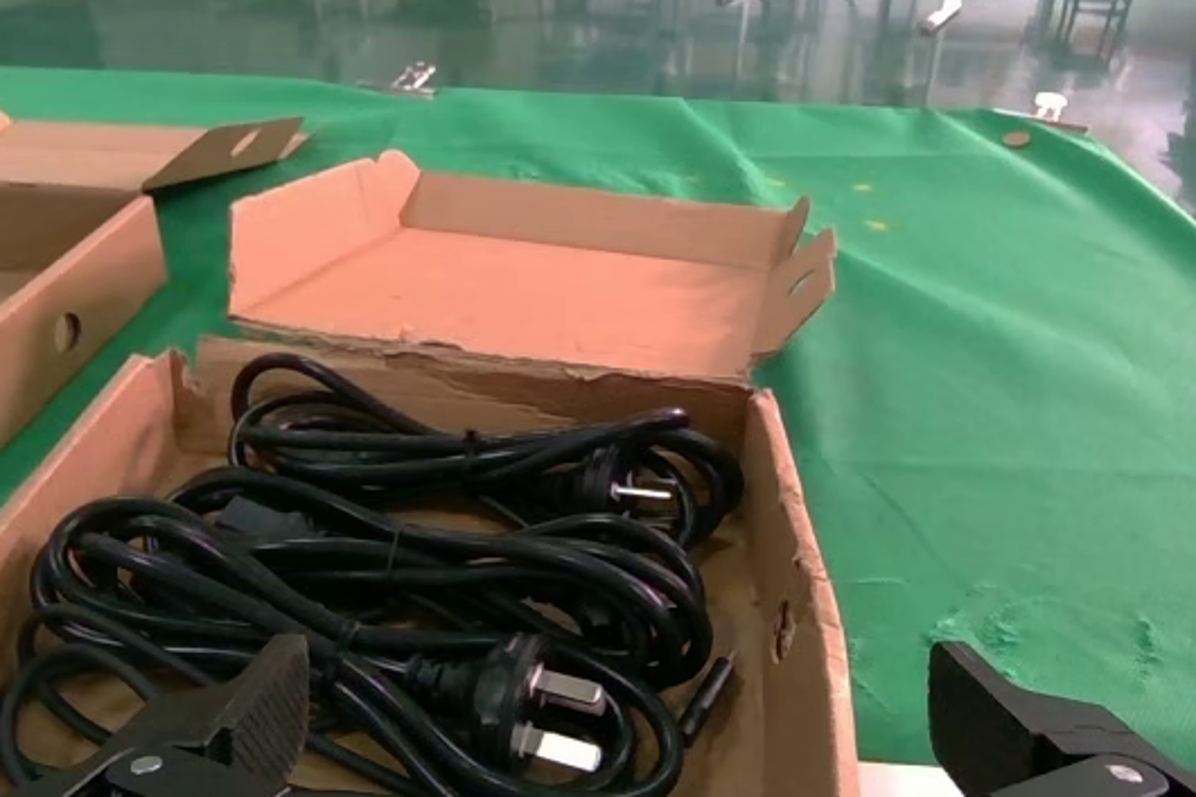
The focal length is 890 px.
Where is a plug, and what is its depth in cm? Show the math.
Pixel: (493, 692)
Edges: (420, 699), (602, 704)
Apparent span = sqrt((602 - 420)**2 + (704 - 699)**2) = 182 px
Real span ~ 5.0 cm
Distance from the camera = focal length * real span / apparent span = 890 * 5.0 / 182 = 24.5 cm
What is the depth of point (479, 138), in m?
0.642
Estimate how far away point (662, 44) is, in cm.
302.0
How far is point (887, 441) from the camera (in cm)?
36.2
